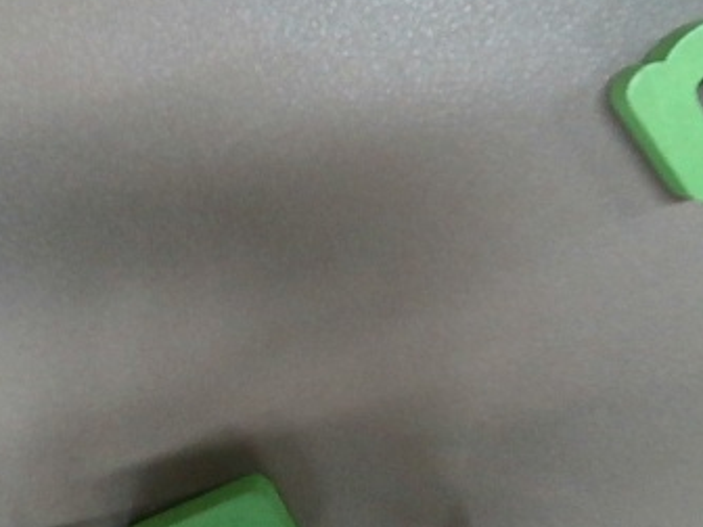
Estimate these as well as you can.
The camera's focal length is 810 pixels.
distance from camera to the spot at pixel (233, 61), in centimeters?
12.8 centimeters.
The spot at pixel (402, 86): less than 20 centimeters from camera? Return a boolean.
True
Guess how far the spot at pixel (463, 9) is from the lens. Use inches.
5.0 inches.
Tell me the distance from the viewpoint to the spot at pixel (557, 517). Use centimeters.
14.5 centimeters.
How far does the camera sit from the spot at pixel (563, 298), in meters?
0.137 meters.
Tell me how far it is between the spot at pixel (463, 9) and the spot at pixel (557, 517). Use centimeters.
8.8 centimeters.
